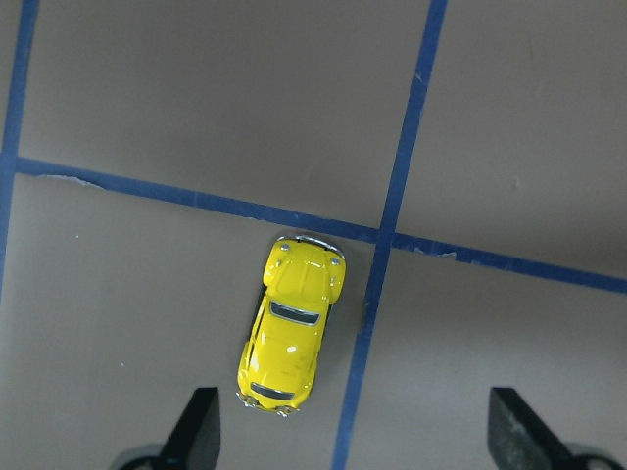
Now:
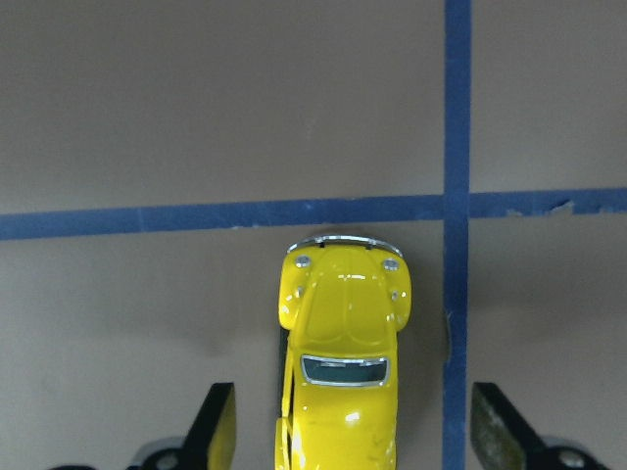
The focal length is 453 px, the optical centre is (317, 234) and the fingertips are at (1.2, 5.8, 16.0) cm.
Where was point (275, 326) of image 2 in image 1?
[259, 281]
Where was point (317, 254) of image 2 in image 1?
[294, 245]
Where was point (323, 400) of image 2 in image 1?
[277, 326]
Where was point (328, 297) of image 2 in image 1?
[294, 271]
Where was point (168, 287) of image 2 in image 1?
[202, 244]
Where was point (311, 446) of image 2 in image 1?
[263, 351]
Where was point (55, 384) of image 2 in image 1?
[114, 287]
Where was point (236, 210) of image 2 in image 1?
[253, 207]
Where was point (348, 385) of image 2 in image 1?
[293, 321]
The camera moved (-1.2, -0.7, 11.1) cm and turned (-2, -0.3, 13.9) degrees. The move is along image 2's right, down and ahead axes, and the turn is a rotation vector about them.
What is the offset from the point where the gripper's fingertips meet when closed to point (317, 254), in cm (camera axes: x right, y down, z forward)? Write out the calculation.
Same point in image 1: (294, 245)
Lens distortion: small, but the parallax is too slight for a reliable depth
Estimated depth ≈ 16.1 cm
Right of the camera = (x - centre x) × depth / focal length = (317 - 317) × 16.1 / 453 = 0.0 cm
Down from the camera = (y - centre y) × depth / focal length = (254 - 234) × 16.1 / 453 = 0.7 cm
From the fingertips = (right, down, depth) - fingertips = (0.0, 0.7, 16.1) - (1.2, 5.8, 16.0) = (-1.2, -5.1, 0.1) cm
Between the fingers? no
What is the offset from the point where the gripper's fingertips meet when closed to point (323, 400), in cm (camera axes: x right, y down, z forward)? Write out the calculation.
Same point in image 1: (277, 326)
Lens distortion: small
Corrected for the turn = (277, 326) rotated by (2, 0.3, -13.9) degrees = (301, 316)
Disparity in y = 316 - 400 = -84 px
Pixels from centre = 316 - 234 = 82 px
Depth = (focal length × move down - pixels from centre × move ahead) / disparity = (453 × (-0.7) - 82 × 11.1) / (-84) = (-317.1 - 910.2) / (-84) = -1227.3 / (-84) = 14.6 cm
Right of the camera = (x - centre x) × depth / focal length = (323 - 317) × 14.6 / 453 = 0.2 cm
Down from the camera = (y - centre y) × depth / focal length = (400 - 234) × 14.6 / 453 = 5.4 cm
From the fingertips = (right, down, depth) - fingertips = (0.2, 5.4, 14.6) - (1.2, 5.8, 16.0) = (-1.0, -0.4, -1.4) cm
Between the fingers? yes
